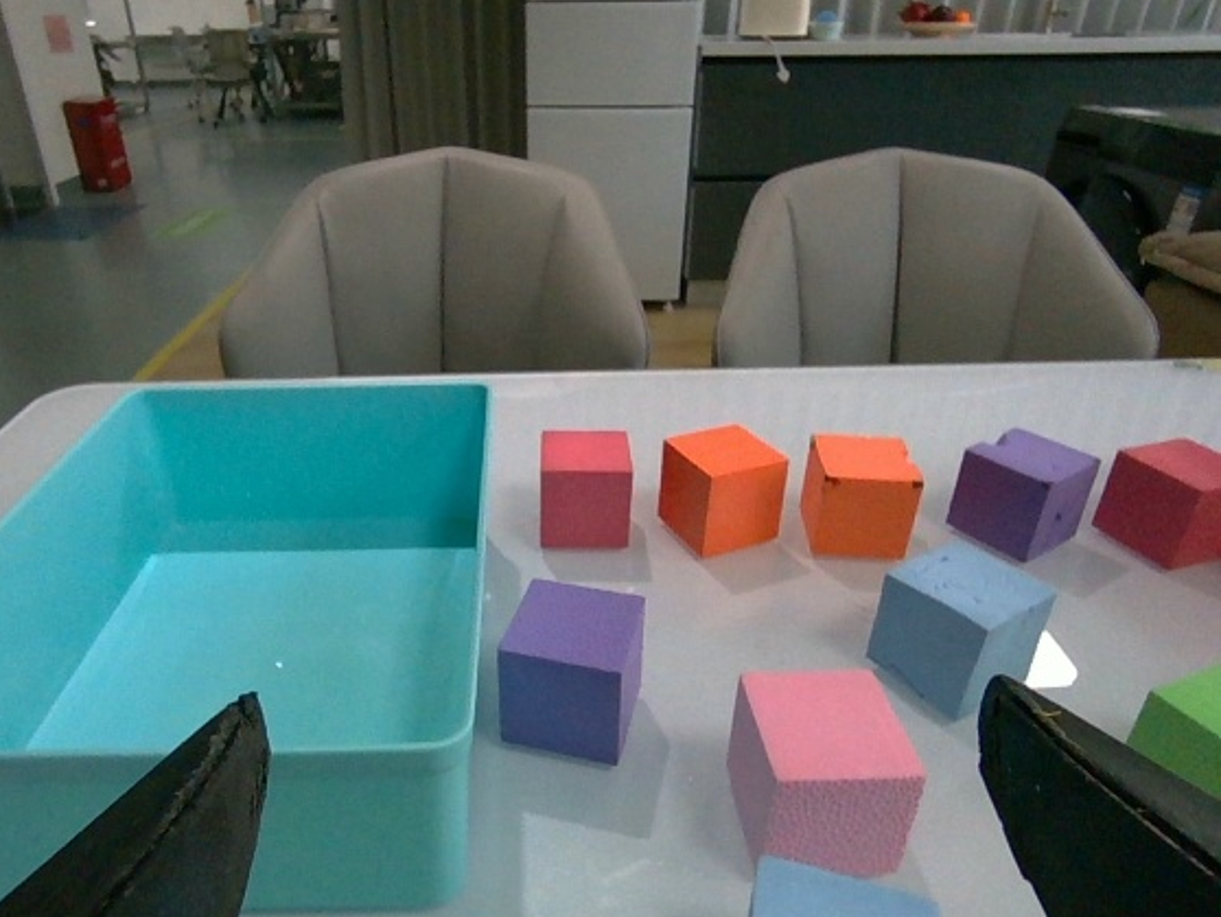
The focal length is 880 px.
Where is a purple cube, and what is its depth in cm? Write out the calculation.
Pixel: (1025, 484)
Opposite edges: (960, 472), (1081, 517)
Span in the image = sqrt((1081 - 960)**2 + (517 - 472)**2) = 129 px
Actual span ~ 8.3 cm
Distance = focal length * actual span / span in the image = 880 * 8.3 / 129 = 56.6 cm
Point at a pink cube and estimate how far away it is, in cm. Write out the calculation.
Pixel: (587, 467)
Opposite edges: (586, 432), (586, 548)
Span in the image = 548 - 432 = 116 px
Actual span ~ 7.7 cm
Distance = focal length * actual span / span in the image = 880 * 7.7 / 116 = 58.4 cm
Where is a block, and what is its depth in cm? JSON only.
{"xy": [823, 764], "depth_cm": 33.7}
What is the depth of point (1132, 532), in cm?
56.8
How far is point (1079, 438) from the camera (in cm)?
71.8
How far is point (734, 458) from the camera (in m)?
0.557
